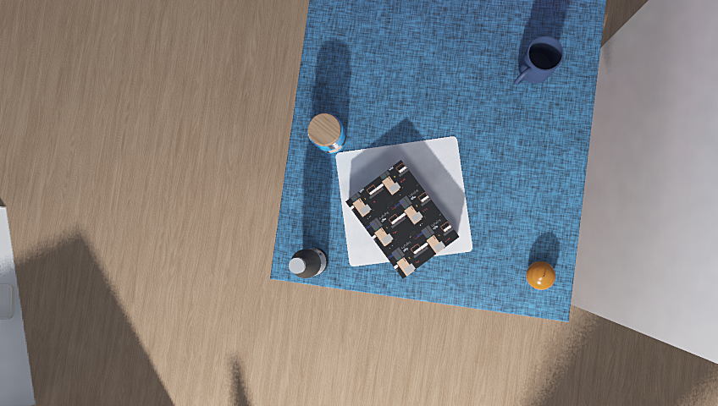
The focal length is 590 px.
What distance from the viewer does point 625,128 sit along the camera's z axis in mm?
1674

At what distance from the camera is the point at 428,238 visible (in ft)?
4.177

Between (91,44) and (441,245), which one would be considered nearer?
(441,245)

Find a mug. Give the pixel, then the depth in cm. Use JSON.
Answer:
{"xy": [542, 58], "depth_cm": 133.6}

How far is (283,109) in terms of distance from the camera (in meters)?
2.197

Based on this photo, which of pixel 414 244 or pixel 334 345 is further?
pixel 334 345

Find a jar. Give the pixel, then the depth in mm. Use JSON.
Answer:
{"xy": [327, 133], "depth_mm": 1262}

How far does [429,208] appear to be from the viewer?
1.277m

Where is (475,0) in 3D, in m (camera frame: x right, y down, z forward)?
(0.267, -0.465, 1.361)

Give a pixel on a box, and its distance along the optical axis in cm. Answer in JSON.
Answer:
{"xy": [402, 219], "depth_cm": 128.0}

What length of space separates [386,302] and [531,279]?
91.6 cm

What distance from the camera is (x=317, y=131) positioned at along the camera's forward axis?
1264mm

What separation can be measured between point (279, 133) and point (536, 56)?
3.615ft

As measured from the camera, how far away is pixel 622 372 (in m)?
2.040

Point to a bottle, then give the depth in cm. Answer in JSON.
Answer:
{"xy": [308, 262], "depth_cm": 117.3}

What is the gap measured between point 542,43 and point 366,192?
49.7cm

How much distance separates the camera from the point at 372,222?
1.285 meters

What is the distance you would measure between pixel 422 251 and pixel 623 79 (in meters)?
0.922

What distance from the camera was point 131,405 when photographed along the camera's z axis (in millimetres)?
2178

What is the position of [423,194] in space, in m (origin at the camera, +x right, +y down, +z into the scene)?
(0.139, -0.017, 1.280)
